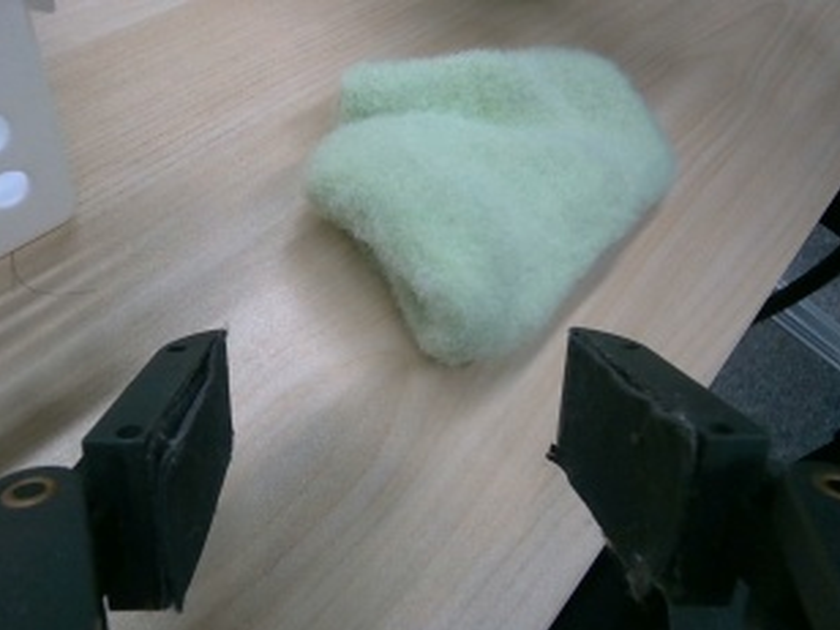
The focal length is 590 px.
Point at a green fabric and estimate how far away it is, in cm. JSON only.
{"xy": [489, 170], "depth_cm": 15.2}
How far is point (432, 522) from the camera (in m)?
0.13
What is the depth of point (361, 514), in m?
0.12
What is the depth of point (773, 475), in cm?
6.7
